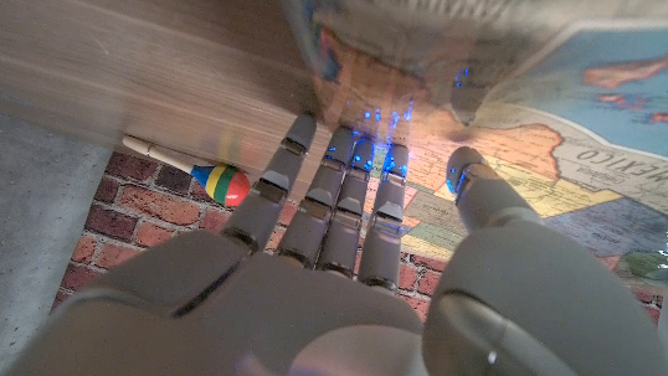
In this image, which is closer: the surface at (322,113) or the maraca at (225,185)? Answer: The surface at (322,113) is in front.
What's the spatial distance between the surface at (358,133) and the surface at (163,237) in cm? Roughly is fine. Answer: Looks like 75 cm.
Which one is closer up, the surface at (311,113) or the surface at (106,123)? Answer: I'd say the surface at (311,113).
